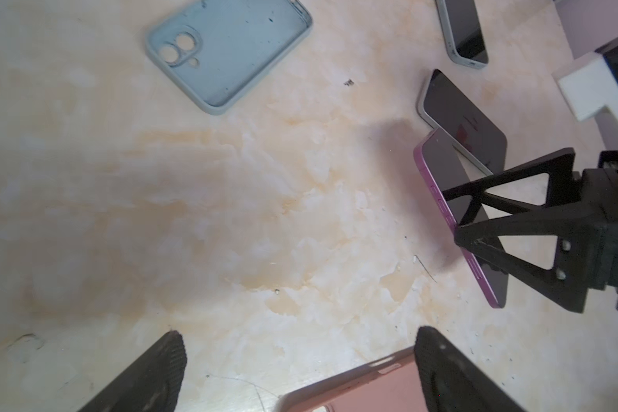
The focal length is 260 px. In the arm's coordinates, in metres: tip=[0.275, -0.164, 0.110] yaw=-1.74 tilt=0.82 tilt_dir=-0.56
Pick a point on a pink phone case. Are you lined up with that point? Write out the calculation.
Pink phone case: at (420, 162)
Spot straight below the gripper: (241, 315)
Gap right in the picture ≈ 0.123 m
Gap up in the picture ≈ 0.104 m
Picture right, in the arm's axes = (cos(yaw), sin(yaw)) = (cos(-1.74), sin(-1.74)) = (-0.168, -0.986)
Picture up, in the arm's axes = (-sin(yaw), cos(yaw)) = (0.986, -0.168)
Move = gap right × picture right + gap up × picture up = 0.123 × (-0.168, -0.986) + 0.104 × (0.986, -0.168) = (0.082, -0.139) m
Target = tip + move = (0.275, -0.164) + (0.082, -0.139) = (0.357, -0.303) m
Length of the move = √(0.082² + (-0.139)²) = 0.161 m
Lined up (within 0.02 m)? 0.161 ≥ 0.02, so no
